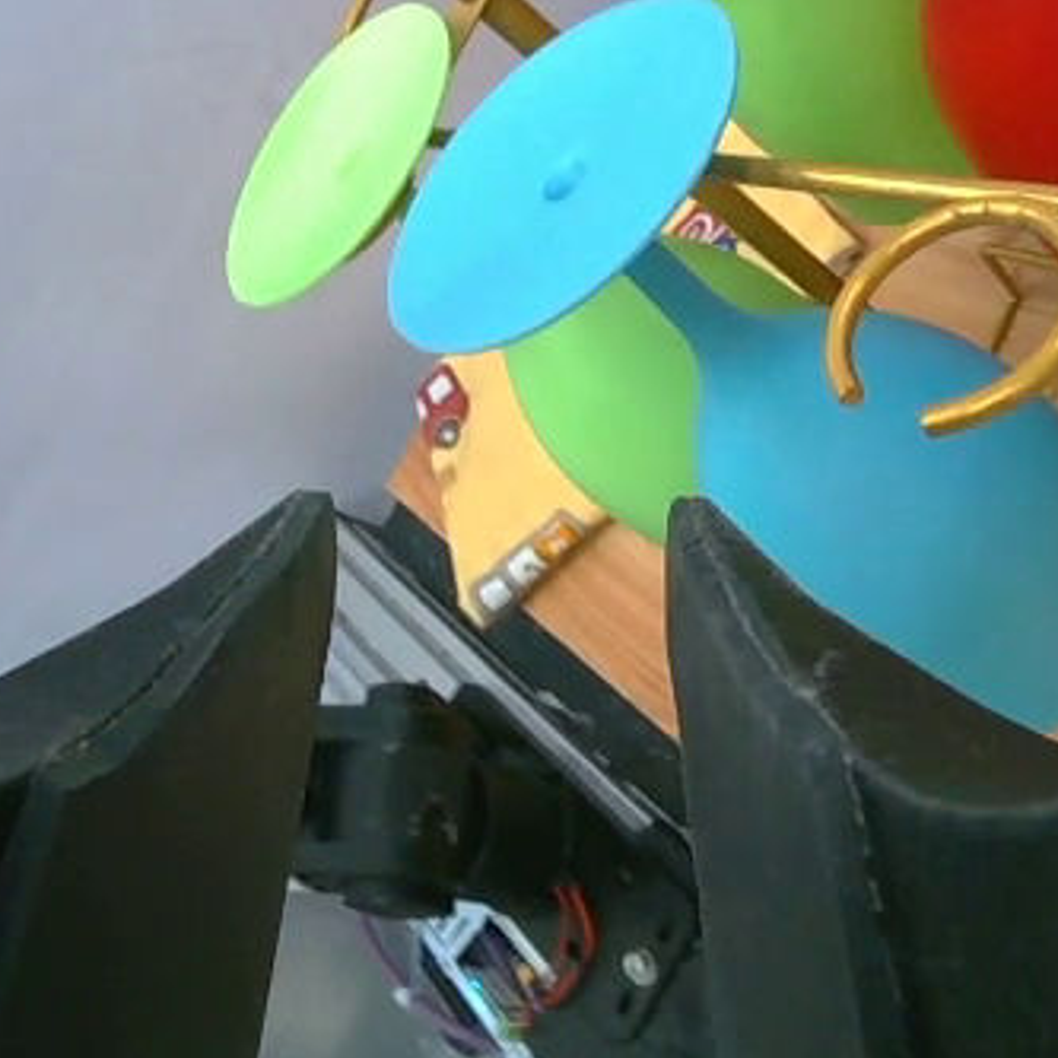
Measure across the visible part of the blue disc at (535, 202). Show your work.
Physical span ≈ 7.3 cm
Opposite edges: (404, 334), (723, 15)
Apparent span = sqrt((723 - 404)^2 + (334 - 15)^2) = 451 px
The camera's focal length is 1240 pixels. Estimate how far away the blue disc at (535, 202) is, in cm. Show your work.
Distance = focal length * physical span / apparent span = 1240 * 7.3 / 451 = 20.1 cm
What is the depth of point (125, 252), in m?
0.709
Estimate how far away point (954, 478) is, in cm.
23.6
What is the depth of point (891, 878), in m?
0.056
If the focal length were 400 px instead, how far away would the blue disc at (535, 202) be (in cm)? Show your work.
Distance = focal length * physical span / apparent span = 400 * 7.3 / 451 = 6.5 cm
